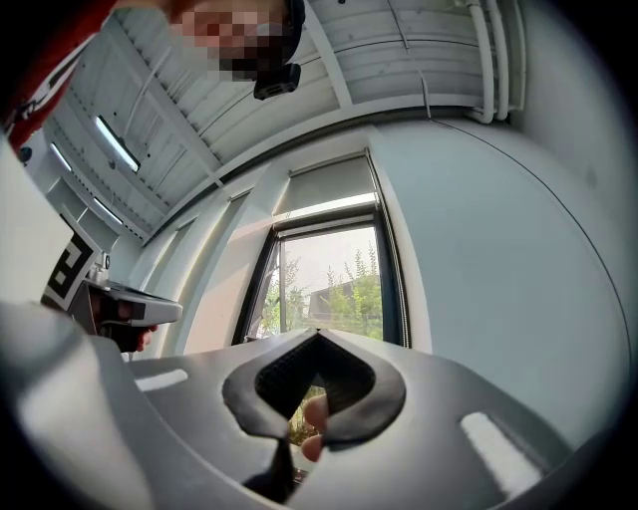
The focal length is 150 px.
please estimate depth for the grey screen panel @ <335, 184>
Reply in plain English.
It's about 101.2 centimeters away.

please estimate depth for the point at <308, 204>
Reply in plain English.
It's about 98.2 centimeters away.

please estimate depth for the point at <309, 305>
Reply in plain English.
It's about 94.5 centimeters away.

